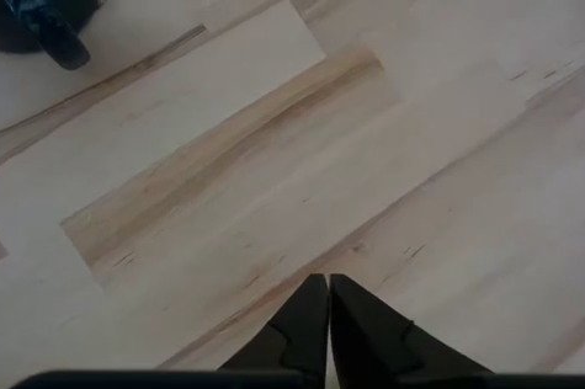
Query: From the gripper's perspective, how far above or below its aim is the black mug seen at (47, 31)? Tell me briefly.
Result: Should be 75 mm up.
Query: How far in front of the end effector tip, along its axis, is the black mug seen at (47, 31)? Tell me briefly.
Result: Close to 82 mm.
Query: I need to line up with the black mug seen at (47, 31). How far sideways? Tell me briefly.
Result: From here, 110 mm to the left.
